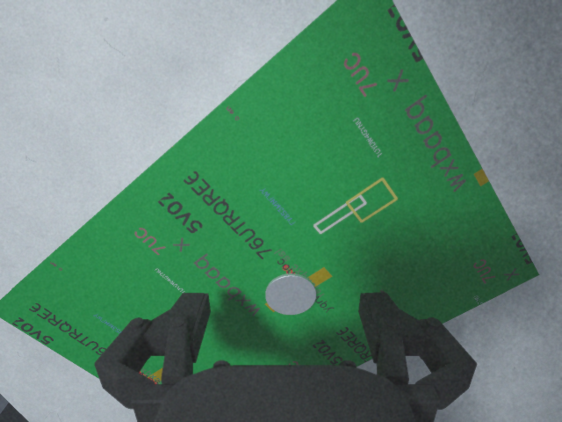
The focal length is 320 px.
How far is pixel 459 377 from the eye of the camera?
99mm

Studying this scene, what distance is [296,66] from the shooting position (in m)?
0.118

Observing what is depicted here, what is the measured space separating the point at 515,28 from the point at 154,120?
15.3 centimetres

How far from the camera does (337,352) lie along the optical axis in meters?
0.187

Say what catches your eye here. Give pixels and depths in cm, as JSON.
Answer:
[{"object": "coin", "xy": [291, 294], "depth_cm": 16.4}, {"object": "book", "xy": [295, 197], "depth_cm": 14.2}]

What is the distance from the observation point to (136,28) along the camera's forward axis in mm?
128

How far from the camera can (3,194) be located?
0.523 feet

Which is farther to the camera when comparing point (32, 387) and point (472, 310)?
point (32, 387)

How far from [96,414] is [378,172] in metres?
0.265

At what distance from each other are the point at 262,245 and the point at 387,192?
0.062 meters

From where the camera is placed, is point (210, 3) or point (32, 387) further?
point (32, 387)

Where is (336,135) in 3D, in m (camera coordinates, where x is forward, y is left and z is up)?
(0.130, -0.022, 0.030)

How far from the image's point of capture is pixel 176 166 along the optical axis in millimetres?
135

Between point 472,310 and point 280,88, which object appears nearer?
point 280,88

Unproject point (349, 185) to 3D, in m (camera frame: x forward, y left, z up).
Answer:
(0.140, -0.030, 0.011)

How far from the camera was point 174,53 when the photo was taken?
13.2 cm

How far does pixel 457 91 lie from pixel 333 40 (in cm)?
6.3

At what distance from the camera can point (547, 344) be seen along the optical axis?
21.1 centimetres
